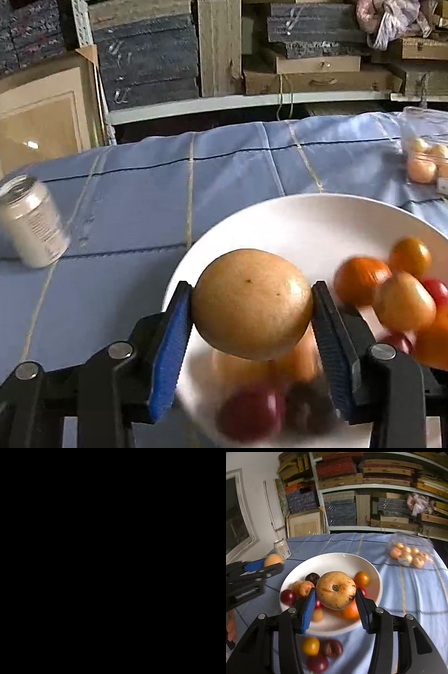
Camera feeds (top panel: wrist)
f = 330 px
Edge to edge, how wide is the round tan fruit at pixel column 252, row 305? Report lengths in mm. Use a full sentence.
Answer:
To fit around the round tan fruit at pixel column 252, row 305, the fingers should spread 43 mm.
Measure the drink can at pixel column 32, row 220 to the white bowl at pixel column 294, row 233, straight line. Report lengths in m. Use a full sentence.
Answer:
The distance separating the drink can at pixel column 32, row 220 and the white bowl at pixel column 294, row 233 is roughly 0.261 m.
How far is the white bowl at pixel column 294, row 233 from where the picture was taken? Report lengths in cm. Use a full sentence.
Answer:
The white bowl at pixel column 294, row 233 is at a depth of 30.8 cm.
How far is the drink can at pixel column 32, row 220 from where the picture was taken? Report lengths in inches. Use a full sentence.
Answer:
Along the camera's viewing axis, the drink can at pixel column 32, row 220 is 10.6 in out.
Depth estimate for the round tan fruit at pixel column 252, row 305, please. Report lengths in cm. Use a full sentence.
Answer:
The camera is separated from the round tan fruit at pixel column 252, row 305 by 10.4 cm.
